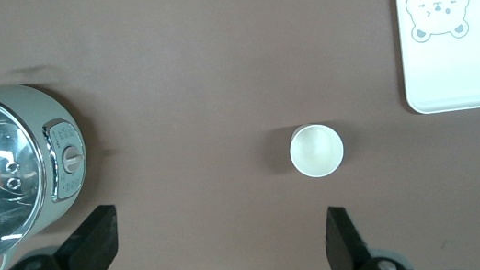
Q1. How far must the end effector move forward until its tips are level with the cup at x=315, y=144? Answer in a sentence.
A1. In the gripper's forward direction, the gap from the tips to the cup at x=315, y=144 measures 384 mm.

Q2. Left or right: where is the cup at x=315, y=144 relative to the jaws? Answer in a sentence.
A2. For alignment with the cup at x=315, y=144, the direction of travel is right.

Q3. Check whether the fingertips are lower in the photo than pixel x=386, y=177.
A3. Yes.

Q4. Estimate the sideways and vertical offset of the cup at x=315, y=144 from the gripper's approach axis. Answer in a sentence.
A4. The sideways and vertical offset from the gripper's axis to the cup at x=315, y=144 is 121 mm right and 54 mm down.

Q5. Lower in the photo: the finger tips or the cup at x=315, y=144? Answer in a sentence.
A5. In the photo, the finger tips appear lower than the cup at x=315, y=144.

